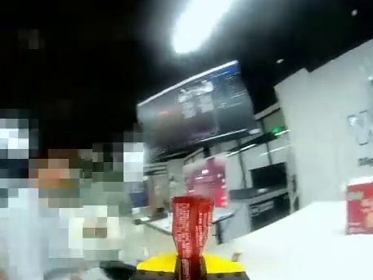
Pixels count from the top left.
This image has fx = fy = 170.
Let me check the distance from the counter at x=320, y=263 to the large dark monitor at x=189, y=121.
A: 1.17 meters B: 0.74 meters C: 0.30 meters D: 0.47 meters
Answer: B
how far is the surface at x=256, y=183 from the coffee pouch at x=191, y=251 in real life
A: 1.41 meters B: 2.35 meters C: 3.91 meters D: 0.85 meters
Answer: C
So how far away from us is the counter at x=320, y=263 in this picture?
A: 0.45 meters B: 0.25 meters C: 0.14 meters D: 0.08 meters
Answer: B
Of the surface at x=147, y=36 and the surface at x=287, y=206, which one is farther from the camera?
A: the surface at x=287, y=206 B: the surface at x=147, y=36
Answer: A
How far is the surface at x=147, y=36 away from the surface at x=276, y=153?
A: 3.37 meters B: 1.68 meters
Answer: A
